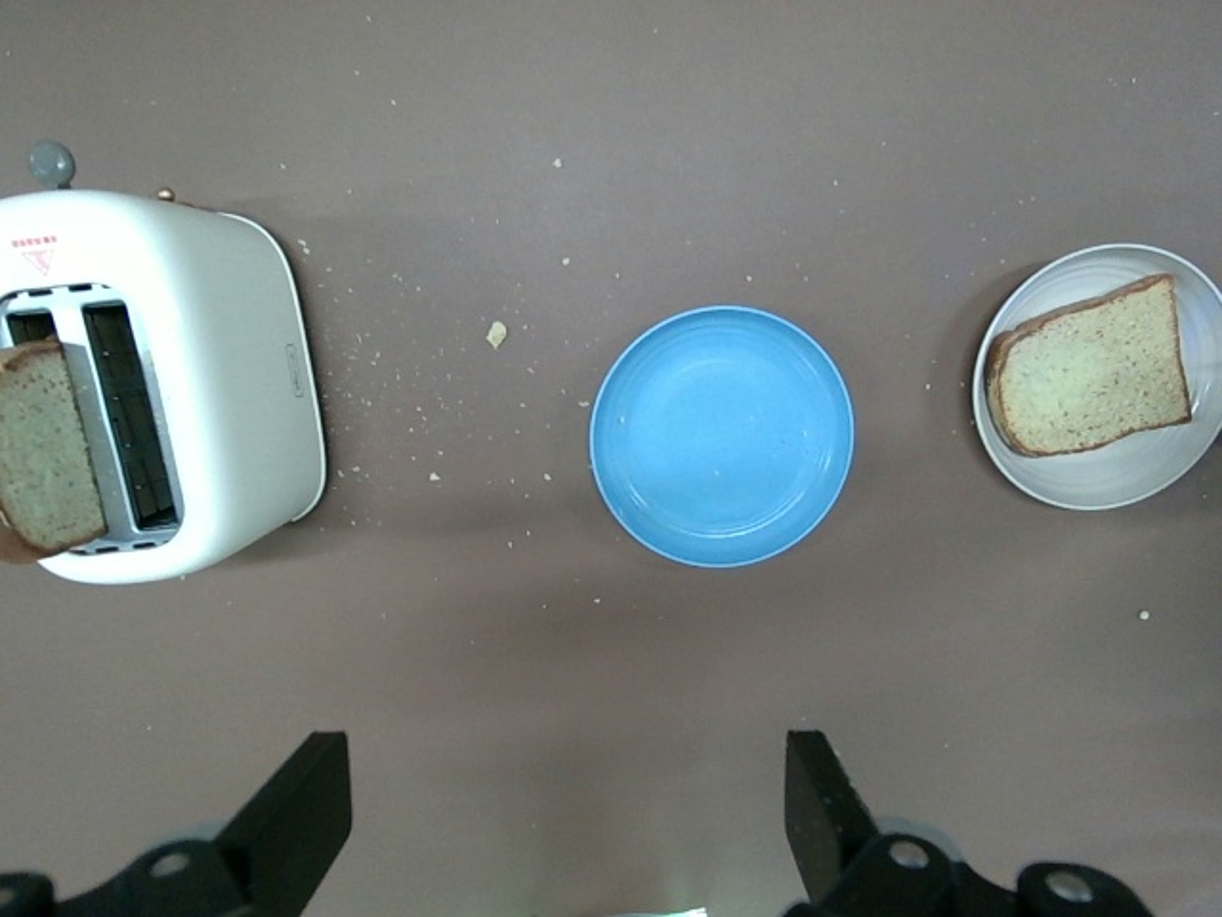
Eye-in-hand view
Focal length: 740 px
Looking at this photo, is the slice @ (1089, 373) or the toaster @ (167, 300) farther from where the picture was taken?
the slice

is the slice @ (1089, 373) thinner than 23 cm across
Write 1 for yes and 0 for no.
1

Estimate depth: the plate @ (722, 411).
approx. 57 cm

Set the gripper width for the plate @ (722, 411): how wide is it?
approx. 20 cm

